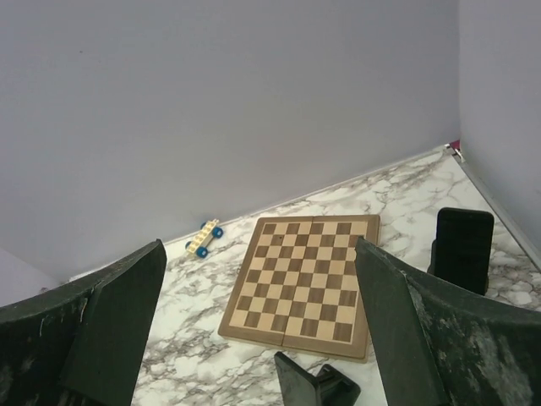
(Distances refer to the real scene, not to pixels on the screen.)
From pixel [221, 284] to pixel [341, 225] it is 0.302 meters.
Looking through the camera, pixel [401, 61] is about 0.625 meters away.
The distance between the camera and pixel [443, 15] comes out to 0.573 meters.
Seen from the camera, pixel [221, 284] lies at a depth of 0.757 meters.
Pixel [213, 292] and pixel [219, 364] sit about 0.165 meters from each other.
